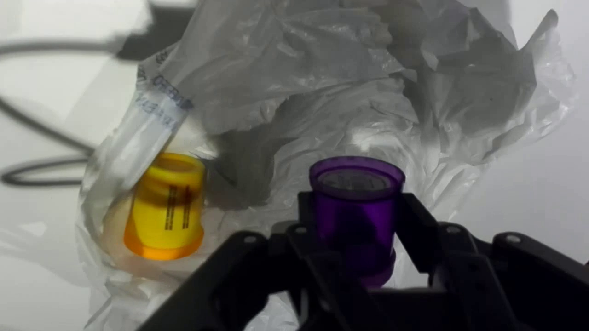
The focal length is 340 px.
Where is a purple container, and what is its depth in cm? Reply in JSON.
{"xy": [356, 182], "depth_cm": 17.2}
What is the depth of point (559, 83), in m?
0.231
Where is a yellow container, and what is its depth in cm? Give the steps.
Location: (164, 232)
Edge pixels: (157, 260), (183, 155)
Apparent size = sqrt((183 - 157)^2 + (260 - 155)^2) = 108 px
Actual size ≈ 6.8 cm
Depth = focal length * actual size / apparent size = 340 * 6.8 / 108 = 21.4 cm
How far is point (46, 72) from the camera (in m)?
0.188
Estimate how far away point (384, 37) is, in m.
0.208
